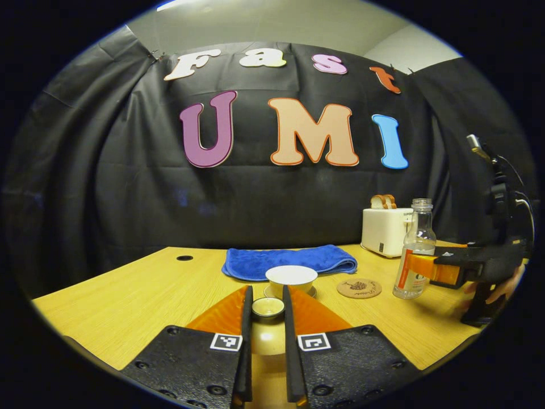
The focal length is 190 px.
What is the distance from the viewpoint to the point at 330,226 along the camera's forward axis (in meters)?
0.63

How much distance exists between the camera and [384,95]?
612 millimetres

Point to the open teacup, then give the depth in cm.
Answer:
[291, 279], 26.1 cm

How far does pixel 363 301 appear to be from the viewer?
236 millimetres

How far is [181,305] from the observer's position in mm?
226

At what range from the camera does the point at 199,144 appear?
57.7cm

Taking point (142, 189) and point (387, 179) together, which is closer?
point (142, 189)

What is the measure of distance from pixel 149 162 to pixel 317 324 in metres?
0.75

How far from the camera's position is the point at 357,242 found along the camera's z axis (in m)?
0.65

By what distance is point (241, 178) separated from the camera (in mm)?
601

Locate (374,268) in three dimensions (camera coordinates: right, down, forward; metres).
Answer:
(0.254, 0.178, 0.378)

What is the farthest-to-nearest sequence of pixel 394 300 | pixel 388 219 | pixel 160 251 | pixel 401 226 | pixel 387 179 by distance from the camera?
pixel 387 179 > pixel 160 251 > pixel 388 219 > pixel 401 226 > pixel 394 300

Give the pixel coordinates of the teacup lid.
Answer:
(268, 307)

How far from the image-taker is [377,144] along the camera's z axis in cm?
61.1

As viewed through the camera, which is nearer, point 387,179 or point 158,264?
point 158,264

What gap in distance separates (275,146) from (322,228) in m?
0.36

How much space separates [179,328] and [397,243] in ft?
1.71

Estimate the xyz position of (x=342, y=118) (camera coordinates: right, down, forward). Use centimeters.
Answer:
(26.5, -37.5, 59.6)

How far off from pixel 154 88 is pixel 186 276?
87.6 cm
